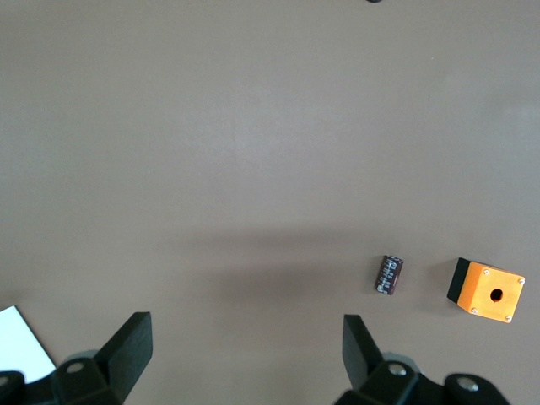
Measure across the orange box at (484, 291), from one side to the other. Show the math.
Real size ≈ 7.9 cm
Edges: (477, 314), (493, 267)
Size in pixels = √((493 - 477)² + (314 - 267)²) = 50 px
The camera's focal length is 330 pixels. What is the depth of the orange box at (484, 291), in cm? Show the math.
Distance from the camera = focal length · real size / size in pixels = 330 · 7.9 / 50 = 52.1 cm
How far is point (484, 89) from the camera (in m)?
0.540
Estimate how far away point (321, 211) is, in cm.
55.3
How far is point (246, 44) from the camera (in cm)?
52.4
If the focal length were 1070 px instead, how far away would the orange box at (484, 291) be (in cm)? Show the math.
Distance from the camera = focal length · real size / size in pixels = 1070 · 7.9 / 50 = 169.1 cm
